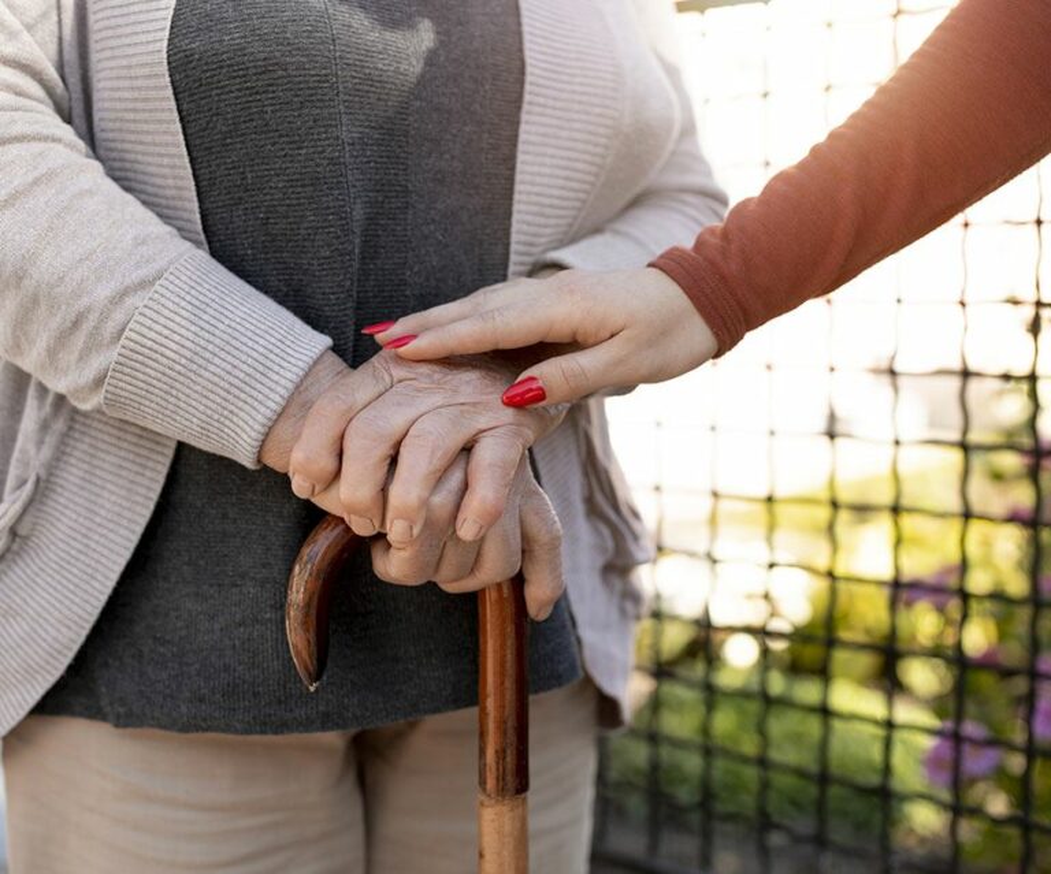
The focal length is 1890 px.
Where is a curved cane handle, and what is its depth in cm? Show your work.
Position in the image: (315, 595)
Opposite edges: (307, 687), (331, 516)
Span in the image = √((331 - 307)² + (687 - 516)²) = 173 px
Real span ≈ 8.0 cm
Depth = focal length × real span / span in the image = 1890 × 8.0 / 173 = 87.4 cm
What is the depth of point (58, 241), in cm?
87.0
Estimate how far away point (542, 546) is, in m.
0.92
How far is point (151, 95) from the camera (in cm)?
91.3
